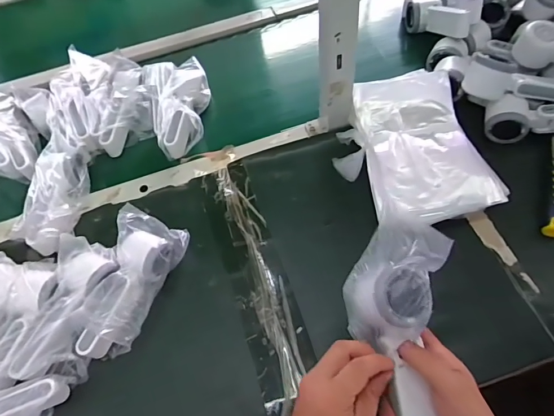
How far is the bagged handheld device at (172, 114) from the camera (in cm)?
67.8
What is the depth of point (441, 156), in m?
0.543
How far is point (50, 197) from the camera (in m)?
0.569
